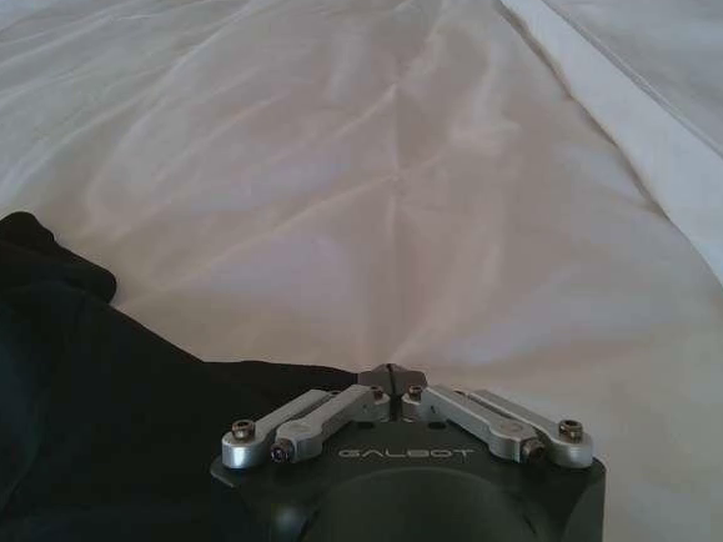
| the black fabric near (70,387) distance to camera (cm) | 18.8 |
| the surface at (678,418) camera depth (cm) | 18.2 |
